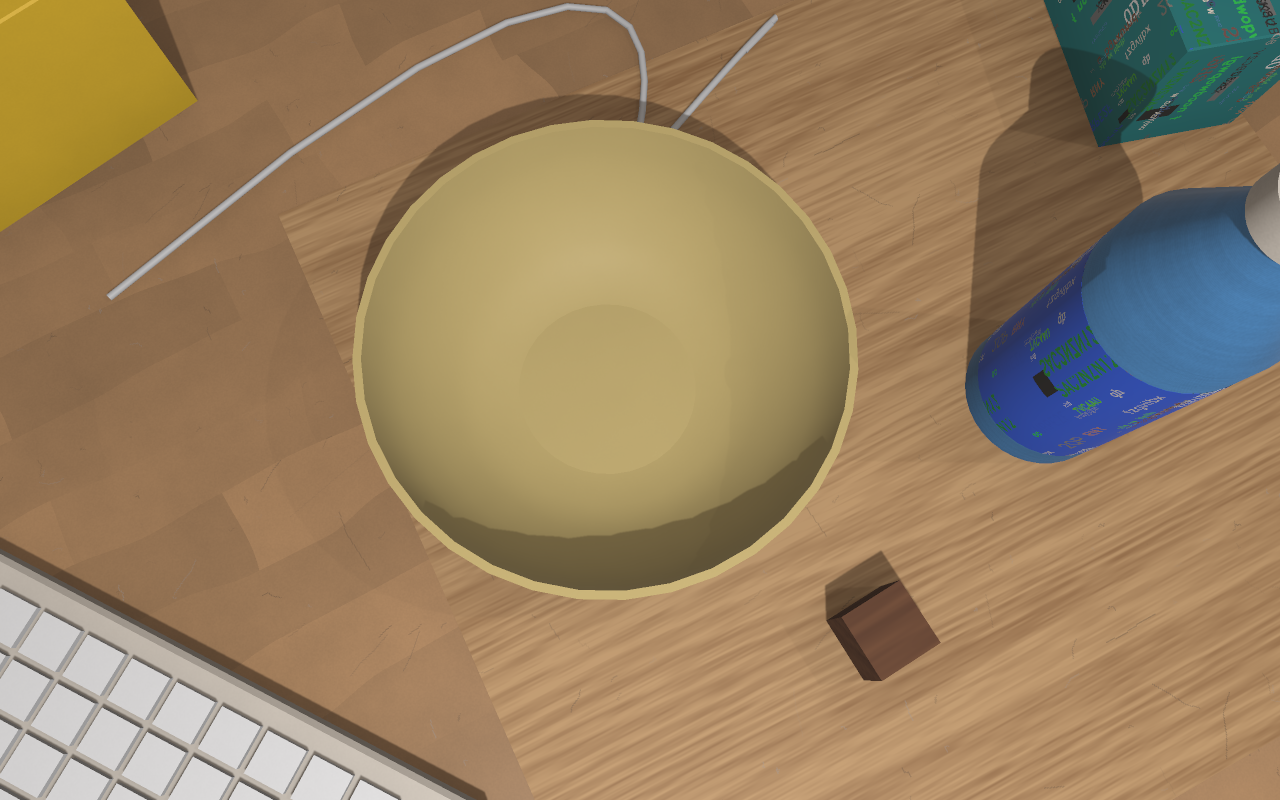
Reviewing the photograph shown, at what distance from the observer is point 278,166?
0.42 metres

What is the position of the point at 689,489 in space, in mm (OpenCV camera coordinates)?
(19, 35, 384)

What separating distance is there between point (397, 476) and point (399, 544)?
2.39 inches

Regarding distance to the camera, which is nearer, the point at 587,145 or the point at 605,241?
the point at 587,145

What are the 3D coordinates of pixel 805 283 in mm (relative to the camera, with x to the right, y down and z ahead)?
(63, -45, 374)

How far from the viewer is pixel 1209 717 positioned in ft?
1.24

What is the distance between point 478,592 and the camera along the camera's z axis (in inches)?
15.00

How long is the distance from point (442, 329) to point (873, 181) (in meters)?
0.20

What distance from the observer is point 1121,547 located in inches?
15.50

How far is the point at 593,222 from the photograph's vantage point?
403 mm

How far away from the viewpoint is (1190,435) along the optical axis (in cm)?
40.7

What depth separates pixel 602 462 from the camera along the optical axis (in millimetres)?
392

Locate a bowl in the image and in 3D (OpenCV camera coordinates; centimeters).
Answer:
(605, 360), at (-1.4, -1.6, 40.4)

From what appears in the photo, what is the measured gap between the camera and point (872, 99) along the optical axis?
1.461 ft

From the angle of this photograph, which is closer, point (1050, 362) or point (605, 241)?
point (1050, 362)

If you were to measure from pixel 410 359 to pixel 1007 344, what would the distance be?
0.741 feet

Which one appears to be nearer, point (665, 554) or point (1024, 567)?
point (665, 554)

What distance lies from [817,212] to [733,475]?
12.9 cm
